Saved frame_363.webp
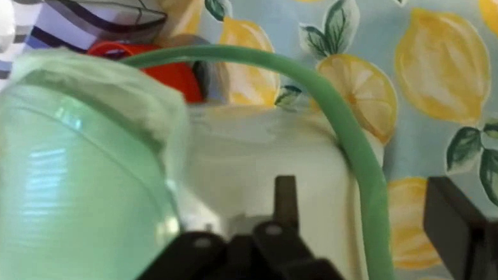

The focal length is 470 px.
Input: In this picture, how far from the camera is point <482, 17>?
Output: Roughly 11.9 inches
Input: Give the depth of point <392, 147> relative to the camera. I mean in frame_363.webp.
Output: Roughly 13.7 inches
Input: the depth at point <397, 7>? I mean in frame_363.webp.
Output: Roughly 13.2 inches
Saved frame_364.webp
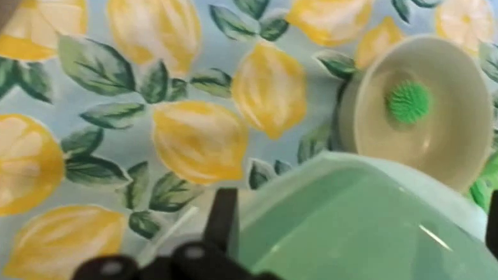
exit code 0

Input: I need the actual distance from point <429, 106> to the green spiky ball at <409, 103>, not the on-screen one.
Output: Roughly 0.9 inches
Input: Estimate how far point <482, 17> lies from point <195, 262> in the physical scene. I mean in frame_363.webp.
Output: Roughly 10.9 inches
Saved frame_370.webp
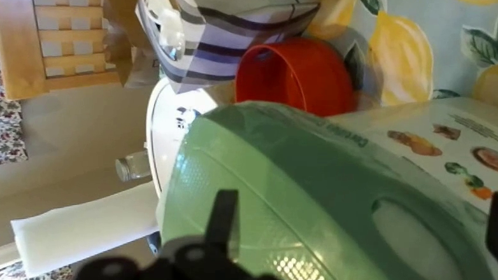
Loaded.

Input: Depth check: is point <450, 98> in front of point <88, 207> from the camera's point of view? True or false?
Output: True
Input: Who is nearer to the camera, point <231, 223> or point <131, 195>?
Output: Point <231, 223>
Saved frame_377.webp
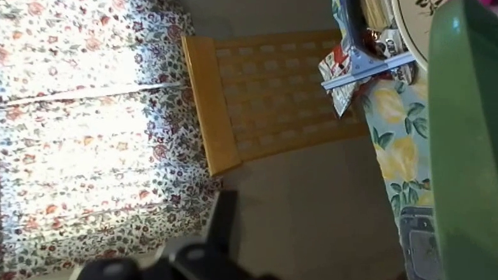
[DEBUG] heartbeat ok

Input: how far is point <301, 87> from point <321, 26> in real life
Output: Roughly 24.1 inches
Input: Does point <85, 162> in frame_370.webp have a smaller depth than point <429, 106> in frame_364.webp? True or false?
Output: False
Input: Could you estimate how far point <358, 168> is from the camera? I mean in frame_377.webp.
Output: Roughly 68.4 inches
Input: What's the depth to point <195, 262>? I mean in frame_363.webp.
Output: Roughly 4.3 inches
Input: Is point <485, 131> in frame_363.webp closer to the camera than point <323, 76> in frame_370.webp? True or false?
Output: True
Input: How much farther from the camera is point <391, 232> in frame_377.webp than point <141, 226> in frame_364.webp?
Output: 52.3 inches
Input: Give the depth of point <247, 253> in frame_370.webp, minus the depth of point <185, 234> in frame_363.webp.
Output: 2.6 inches
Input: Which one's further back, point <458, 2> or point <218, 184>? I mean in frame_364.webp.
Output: Point <458, 2>
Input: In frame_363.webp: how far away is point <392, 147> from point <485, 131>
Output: Roughly 2.6 inches
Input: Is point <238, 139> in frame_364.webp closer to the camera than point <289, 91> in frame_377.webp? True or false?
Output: True
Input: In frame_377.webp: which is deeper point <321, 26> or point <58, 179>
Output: Point <321, 26>
